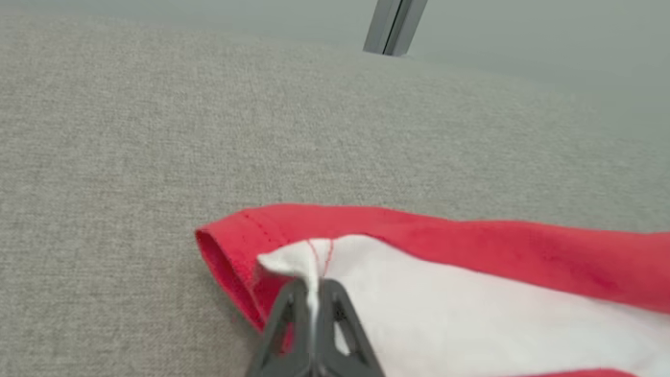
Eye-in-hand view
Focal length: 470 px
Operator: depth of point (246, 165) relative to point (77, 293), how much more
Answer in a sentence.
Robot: The camera's distance to point (246, 165) is greater than its distance to point (77, 293) by 5.9 cm.
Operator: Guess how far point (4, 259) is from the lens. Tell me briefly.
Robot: Point (4, 259) has a depth from the camera of 13.3 cm.
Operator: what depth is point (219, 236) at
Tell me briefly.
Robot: The picture puts point (219, 236) at a depth of 13.1 cm.
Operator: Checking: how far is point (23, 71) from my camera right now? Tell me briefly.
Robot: The range from the camera to point (23, 71) is 20.7 cm.
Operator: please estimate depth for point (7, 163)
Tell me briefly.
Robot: The distance from the camera to point (7, 163) is 16.1 cm.
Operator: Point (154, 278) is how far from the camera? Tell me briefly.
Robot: The camera is separated from point (154, 278) by 14.0 cm.
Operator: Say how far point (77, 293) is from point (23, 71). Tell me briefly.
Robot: distance from point (77, 293) to point (23, 71) is roughly 12.9 cm
